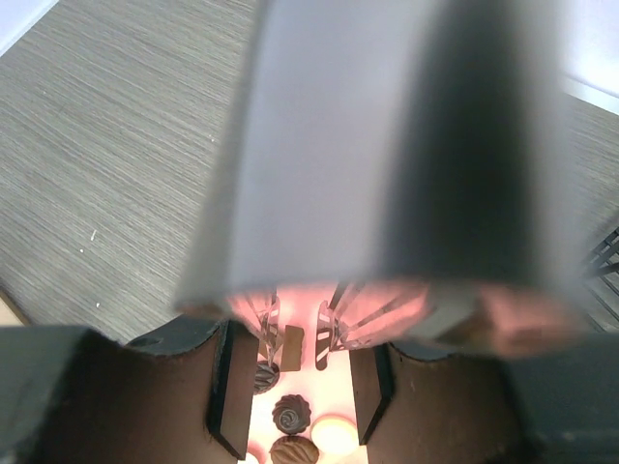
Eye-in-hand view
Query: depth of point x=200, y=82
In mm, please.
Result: 402
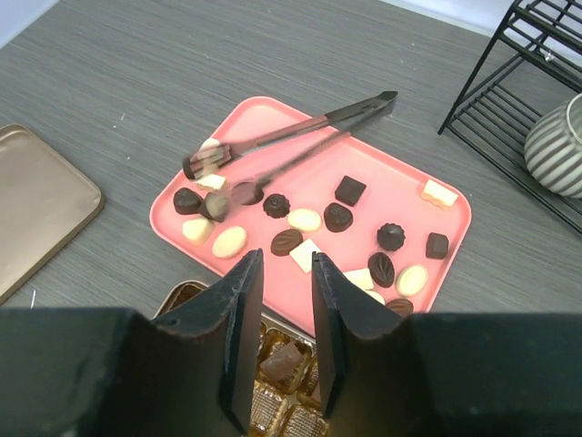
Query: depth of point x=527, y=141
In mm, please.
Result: 379
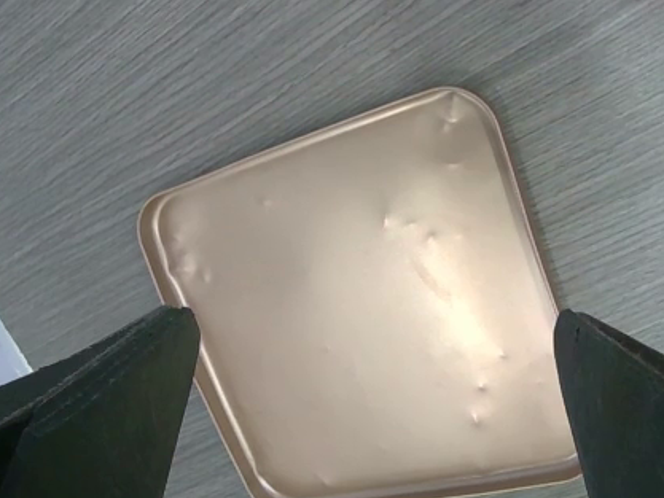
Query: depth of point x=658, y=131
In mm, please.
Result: 231
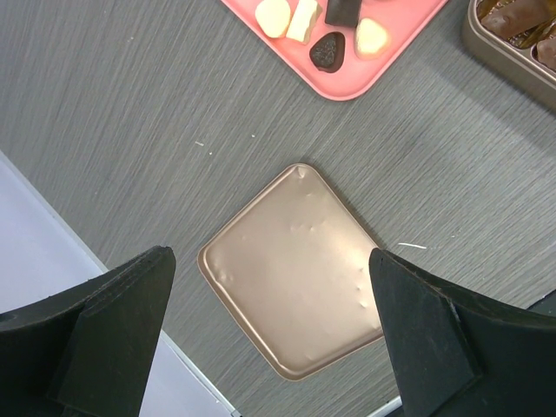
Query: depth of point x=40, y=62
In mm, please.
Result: 448
